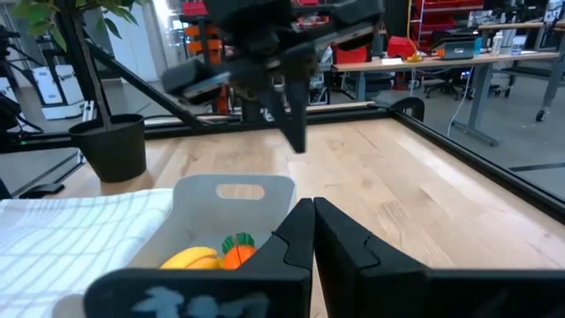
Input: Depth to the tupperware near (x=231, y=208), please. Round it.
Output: 33 cm.
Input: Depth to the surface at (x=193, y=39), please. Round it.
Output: 245 cm.
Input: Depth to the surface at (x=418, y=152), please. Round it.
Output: 52 cm.
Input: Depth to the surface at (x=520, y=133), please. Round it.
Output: 247 cm.
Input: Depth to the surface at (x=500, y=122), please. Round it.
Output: 276 cm.
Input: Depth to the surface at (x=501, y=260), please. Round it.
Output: 29 cm.
